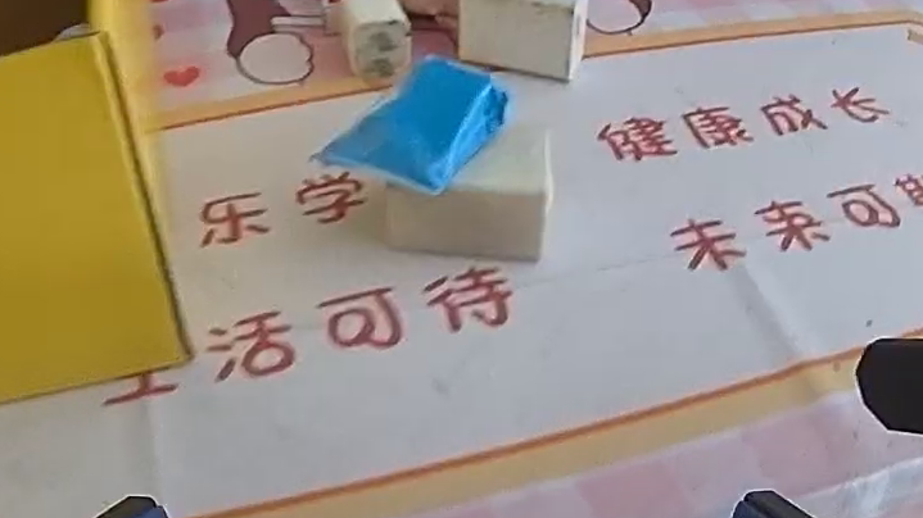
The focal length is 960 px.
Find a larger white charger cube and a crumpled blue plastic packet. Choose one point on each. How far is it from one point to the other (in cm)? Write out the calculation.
Larger white charger cube: pixel (525, 17), depth ≈ 39.1 cm
Crumpled blue plastic packet: pixel (422, 126), depth ≈ 31.2 cm
Gap in the image plane ≈ 7.1 cm
Depth gap = 39.1 - 31.2 = 7.9 cm
Total distance = √(gap in the image plane² + depth gap²) = √(7.1² + 7.9²) = 10.6 cm
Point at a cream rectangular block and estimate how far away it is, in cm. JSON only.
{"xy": [471, 200], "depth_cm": 31.3}
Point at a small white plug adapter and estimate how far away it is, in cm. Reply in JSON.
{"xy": [369, 33], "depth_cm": 39.8}
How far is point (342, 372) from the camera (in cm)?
29.4
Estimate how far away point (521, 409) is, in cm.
28.3
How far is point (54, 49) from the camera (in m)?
0.207
